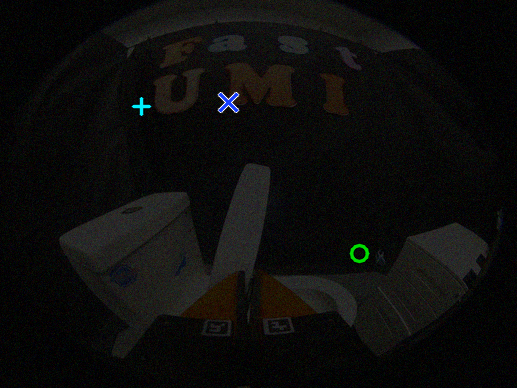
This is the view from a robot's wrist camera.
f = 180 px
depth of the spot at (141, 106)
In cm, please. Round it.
84
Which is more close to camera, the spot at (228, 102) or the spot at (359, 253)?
spot at (228, 102)
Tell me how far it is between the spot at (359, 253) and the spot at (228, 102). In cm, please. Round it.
145
